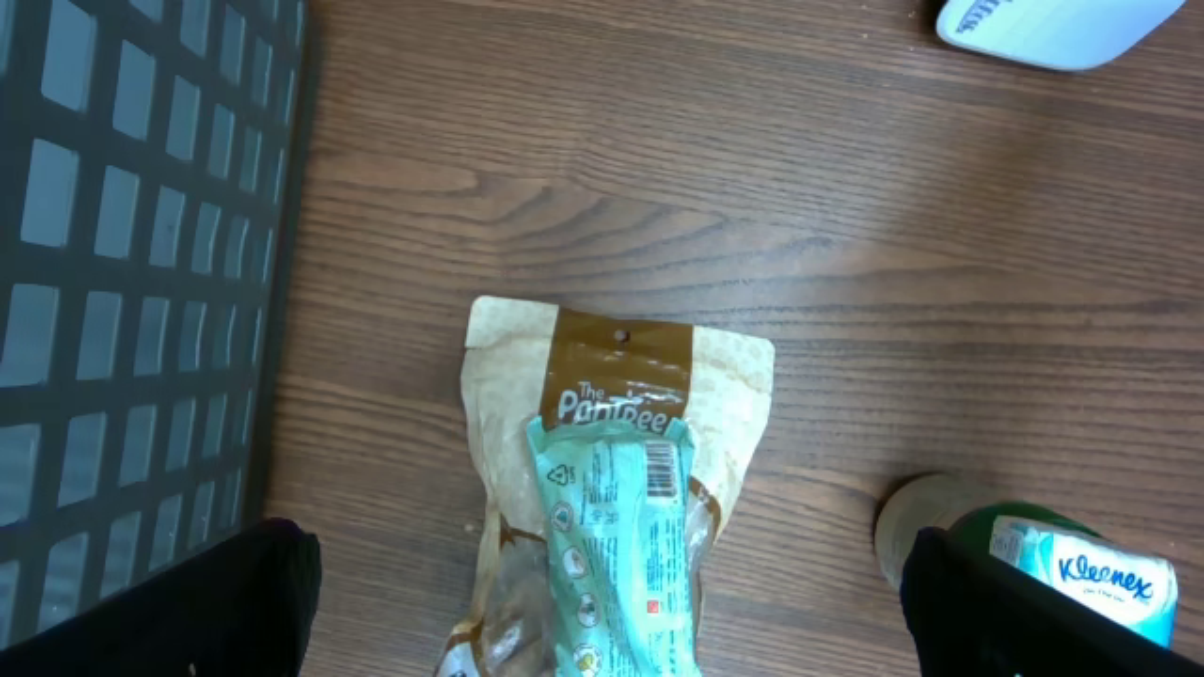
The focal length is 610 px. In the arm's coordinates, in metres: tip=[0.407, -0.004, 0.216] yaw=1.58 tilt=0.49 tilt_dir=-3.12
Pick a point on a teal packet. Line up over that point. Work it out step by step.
Teal packet: at (612, 469)
Where the gripper would land: (603, 430)
Gap right in the image ~ 0.005 m
Gap up in the image ~ -0.016 m
Image right, in the arm's axes = (cos(yaw), sin(yaw)) = (cos(1.58), sin(1.58)) = (-0.009, 1.000)
Image up, in the arm's axes = (-sin(yaw), cos(yaw)) = (-1.000, -0.009)
Move = gap right * image right + gap up * image up = 0.005 * (-0.009, 1.000) + (-0.016) * (-1.000, -0.009) = (0.016, 0.005) m
New position = tip + move = (0.407, -0.004) + (0.016, 0.005) = (0.423, 0.001) m
Length of the move = sqrt(0.016**2 + 0.005**2) = 0.017 m
Lined up before moving (within 0.02 m)? 0.017 < 0.02, so yes
